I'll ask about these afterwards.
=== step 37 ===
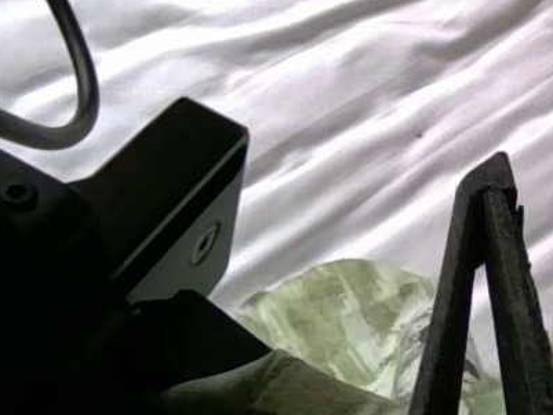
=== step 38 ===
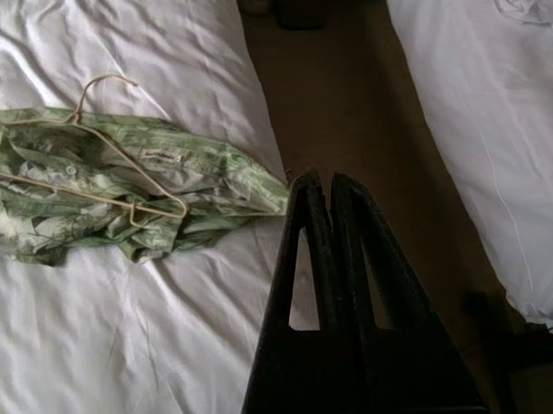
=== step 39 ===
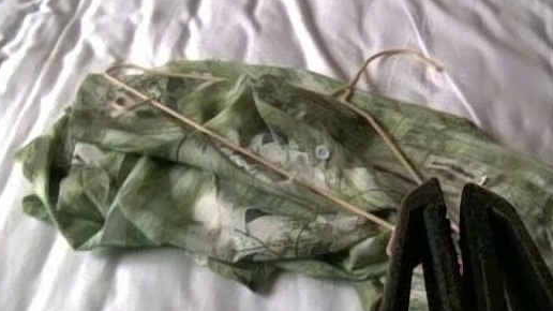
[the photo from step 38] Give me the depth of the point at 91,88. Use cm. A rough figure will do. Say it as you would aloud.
seventy-two centimetres

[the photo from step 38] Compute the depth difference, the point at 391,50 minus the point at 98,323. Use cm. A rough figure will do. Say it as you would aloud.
one hundred eight centimetres

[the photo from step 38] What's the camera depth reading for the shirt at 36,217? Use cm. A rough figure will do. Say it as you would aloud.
fifty-nine centimetres

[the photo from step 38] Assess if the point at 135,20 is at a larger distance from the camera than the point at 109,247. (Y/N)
Y

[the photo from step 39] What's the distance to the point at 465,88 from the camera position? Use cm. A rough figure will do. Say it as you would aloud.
sixty-eight centimetres

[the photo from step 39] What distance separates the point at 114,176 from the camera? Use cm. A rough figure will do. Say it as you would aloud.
sixty-one centimetres

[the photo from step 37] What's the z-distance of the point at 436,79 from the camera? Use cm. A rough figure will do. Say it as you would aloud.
fifty-seven centimetres

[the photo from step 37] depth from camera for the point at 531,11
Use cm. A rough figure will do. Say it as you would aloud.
fifty-seven centimetres

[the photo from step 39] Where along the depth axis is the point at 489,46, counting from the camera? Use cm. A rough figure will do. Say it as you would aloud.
seventy-two centimetres

